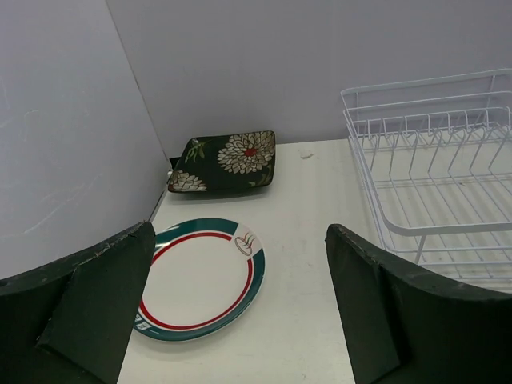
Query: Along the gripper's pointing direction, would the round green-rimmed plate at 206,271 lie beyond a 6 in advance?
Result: no
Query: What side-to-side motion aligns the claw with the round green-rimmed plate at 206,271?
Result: 2.2 in to the left
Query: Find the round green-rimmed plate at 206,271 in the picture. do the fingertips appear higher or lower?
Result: higher
